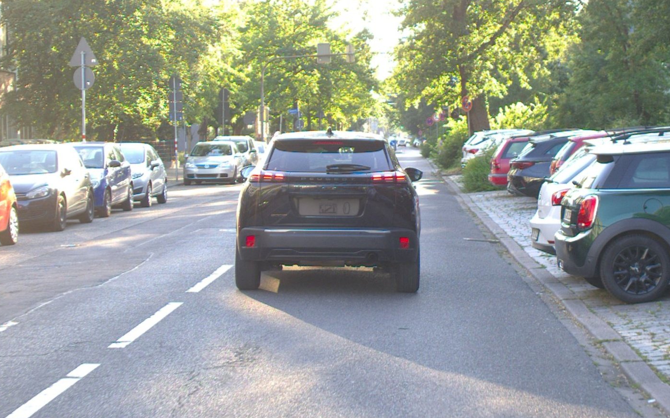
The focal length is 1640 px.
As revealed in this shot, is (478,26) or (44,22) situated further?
(478,26)

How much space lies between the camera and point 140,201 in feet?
114

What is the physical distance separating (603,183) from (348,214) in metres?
2.38

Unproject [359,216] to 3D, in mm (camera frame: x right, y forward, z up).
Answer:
(219, 14734, -65)

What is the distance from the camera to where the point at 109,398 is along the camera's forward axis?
9323 millimetres

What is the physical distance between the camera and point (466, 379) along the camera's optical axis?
10230 mm

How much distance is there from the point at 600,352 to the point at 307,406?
11.1 feet

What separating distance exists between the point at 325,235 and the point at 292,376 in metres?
4.44

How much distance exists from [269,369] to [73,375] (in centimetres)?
125

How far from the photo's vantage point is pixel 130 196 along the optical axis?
1303 inches

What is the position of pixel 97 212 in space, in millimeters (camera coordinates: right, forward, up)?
(-4372, 30067, -68)

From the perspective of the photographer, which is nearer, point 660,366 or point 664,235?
point 660,366

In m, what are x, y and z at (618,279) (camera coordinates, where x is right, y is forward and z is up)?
(2.53, 14.74, -0.62)

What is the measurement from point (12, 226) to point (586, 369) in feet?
44.8

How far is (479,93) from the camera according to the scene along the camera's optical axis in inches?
2495

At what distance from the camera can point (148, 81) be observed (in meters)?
57.0

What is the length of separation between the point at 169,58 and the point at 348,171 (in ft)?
141

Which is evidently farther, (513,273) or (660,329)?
(513,273)

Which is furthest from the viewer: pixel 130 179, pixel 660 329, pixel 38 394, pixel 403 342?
pixel 130 179

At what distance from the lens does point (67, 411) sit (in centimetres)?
884

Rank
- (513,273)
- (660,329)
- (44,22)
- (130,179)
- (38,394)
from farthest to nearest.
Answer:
(44,22) → (130,179) → (513,273) → (660,329) → (38,394)

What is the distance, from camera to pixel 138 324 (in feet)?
42.6

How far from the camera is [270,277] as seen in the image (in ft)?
50.1
